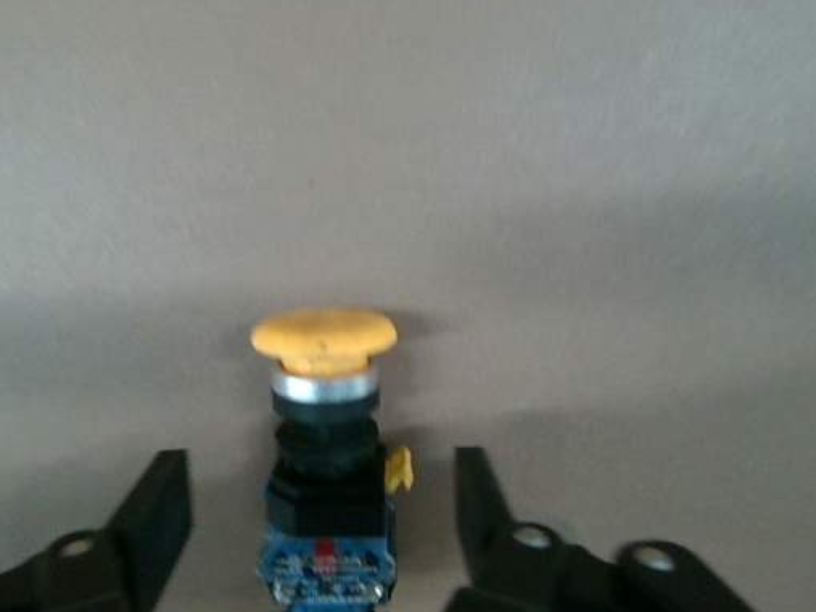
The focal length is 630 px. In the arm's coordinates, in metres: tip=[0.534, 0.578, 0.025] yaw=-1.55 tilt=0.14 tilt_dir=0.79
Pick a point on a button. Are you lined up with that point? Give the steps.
Button: pixel (325, 339)
Spot straight below the gripper: (321, 470)
Offset right in the picture ≈ 0.003 m
Offset up in the picture ≈ 0.036 m
Picture right, in the arm's axes = (cos(yaw), sin(yaw)) = (cos(-1.55), sin(-1.55)) = (0.021, -1.000)
Picture up, in the arm's axes = (-sin(yaw), cos(yaw)) = (1.000, 0.021)
Move = offset right * picture right + offset up * picture up = 0.003 * (0.021, -1.000) + 0.036 * (1.000, 0.021) = (0.036, -0.002) m
New position = tip + move = (0.534, 0.578) + (0.036, -0.002) = (0.570, 0.576) m
Distance to move = sqrt(0.036^2 + (-0.002)^2) = 0.036 m
Lined up (within 0.02 m)? 0.036 >= 0.02, so no
